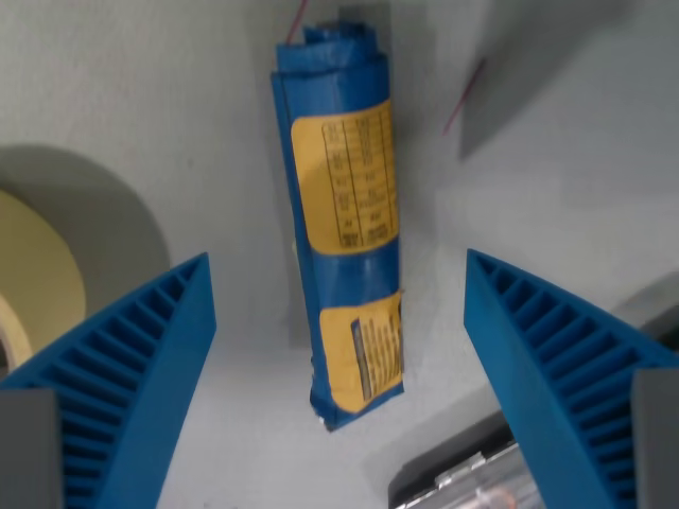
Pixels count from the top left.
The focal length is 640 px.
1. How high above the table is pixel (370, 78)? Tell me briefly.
It's 0.029 metres up.
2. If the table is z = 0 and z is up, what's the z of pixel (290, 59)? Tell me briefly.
Its height is 0.023 metres.
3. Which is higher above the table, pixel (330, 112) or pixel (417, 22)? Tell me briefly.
It's pixel (330, 112).
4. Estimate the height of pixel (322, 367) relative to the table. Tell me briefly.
Its height is 0.025 metres.
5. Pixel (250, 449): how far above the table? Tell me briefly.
It's 0.000 metres up.
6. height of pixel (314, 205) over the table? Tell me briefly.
It's 0.029 metres up.
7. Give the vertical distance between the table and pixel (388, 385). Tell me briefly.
It's 0.020 metres up.
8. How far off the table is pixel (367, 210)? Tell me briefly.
It's 0.030 metres up.
